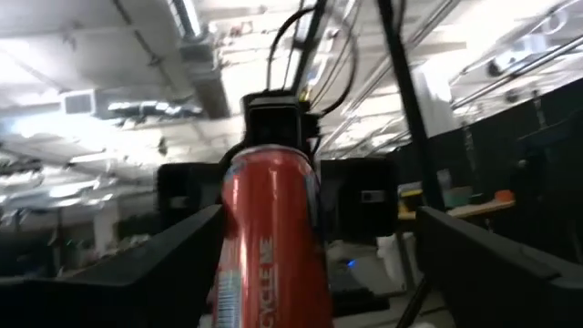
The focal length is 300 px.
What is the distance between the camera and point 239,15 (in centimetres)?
232.4

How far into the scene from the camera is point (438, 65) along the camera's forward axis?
378.8cm

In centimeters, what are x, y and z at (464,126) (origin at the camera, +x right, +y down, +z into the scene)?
(172.3, -41.1, 297.2)

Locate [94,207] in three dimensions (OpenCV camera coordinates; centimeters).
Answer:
(-303.7, 61.7, 444.5)

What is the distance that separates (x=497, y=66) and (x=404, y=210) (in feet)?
8.34

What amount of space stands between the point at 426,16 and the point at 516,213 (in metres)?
1.94

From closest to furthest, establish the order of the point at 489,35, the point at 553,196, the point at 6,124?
the point at 553,196 < the point at 6,124 < the point at 489,35

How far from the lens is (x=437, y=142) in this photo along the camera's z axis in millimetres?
3216

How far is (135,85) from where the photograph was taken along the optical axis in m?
3.12

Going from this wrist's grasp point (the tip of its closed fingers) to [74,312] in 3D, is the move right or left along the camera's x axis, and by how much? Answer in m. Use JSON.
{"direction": "left", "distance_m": 0.042}

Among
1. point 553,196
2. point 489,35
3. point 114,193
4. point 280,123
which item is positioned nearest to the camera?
point 280,123

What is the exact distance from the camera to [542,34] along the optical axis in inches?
135.06

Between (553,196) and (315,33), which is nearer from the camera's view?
(315,33)

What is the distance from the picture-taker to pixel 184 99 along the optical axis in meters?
3.62

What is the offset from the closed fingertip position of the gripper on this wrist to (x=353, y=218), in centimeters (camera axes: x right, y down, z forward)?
(3.4, 1.9, 10.8)

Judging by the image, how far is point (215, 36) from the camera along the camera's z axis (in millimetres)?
2508

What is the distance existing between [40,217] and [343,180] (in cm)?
535.6

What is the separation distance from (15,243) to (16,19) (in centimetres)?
252.5

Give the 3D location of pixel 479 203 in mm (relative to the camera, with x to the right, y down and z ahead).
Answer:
(1422, 283, 2245)

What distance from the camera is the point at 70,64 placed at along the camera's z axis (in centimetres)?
261.2

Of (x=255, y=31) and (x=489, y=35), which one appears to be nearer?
(x=255, y=31)

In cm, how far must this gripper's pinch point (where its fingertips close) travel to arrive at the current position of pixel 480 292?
5.3

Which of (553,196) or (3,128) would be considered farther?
(3,128)

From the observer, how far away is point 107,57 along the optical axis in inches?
103.49

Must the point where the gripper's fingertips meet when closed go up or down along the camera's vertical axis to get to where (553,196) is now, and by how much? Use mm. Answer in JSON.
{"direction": "down", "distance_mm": 200}

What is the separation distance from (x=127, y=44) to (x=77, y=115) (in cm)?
114.2

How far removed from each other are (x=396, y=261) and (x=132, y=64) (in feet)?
11.31
